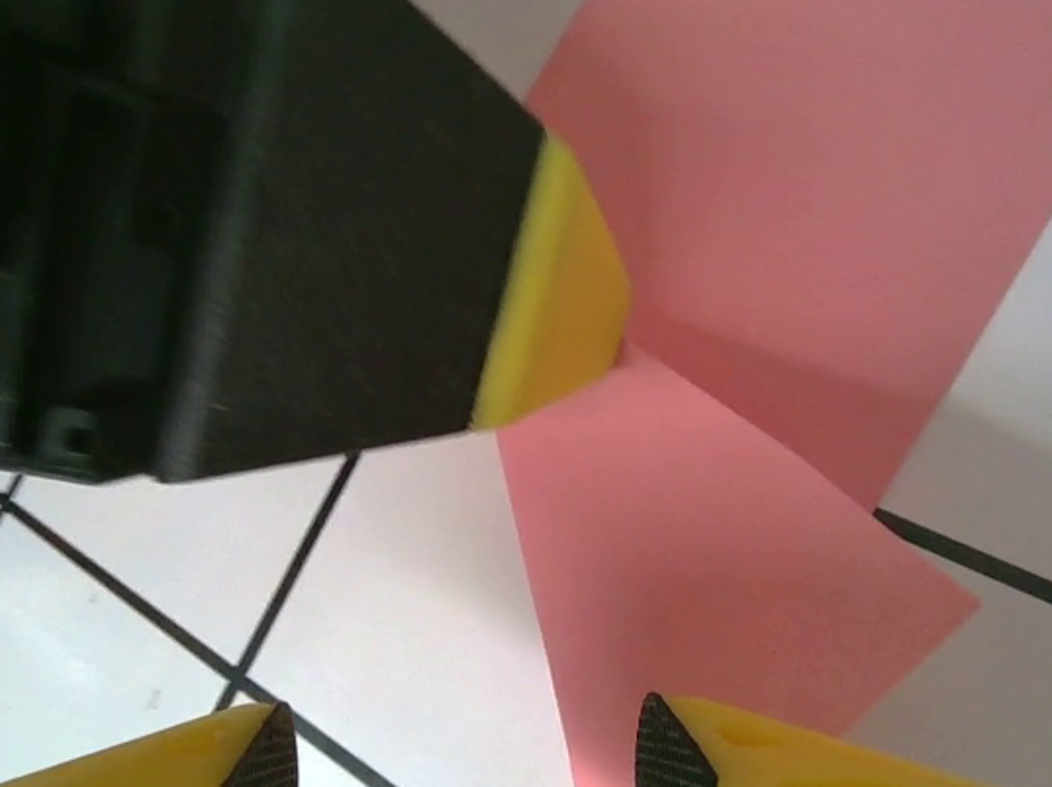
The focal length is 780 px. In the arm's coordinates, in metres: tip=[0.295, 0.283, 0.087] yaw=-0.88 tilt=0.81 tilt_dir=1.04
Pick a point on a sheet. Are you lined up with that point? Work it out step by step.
Sheet: pixel (804, 235)
Spot straight below the gripper: (588, 714)
Gap right in the image ≈ 0.054 m
Gap up in the image ≈ 0.098 m
Image right, in the arm's axes = (cos(yaw), sin(yaw)) = (cos(-0.88), sin(-0.88)) = (0.637, -0.771)
Image up, in the arm's axes = (-sin(yaw), cos(yaw)) = (0.771, 0.637)
Move = gap right × image right + gap up × image up = 0.054 × (0.637, -0.771) + 0.098 × (0.771, 0.637) = (0.110, 0.021) m
Target = tip + move = (0.295, 0.283) + (0.110, 0.021) = (0.405, 0.304) m
Distance to move = √(0.110² + 0.021²) = 0.112 m
Lined up (within 0.02 m)? 0.112 ≥ 0.02, so no
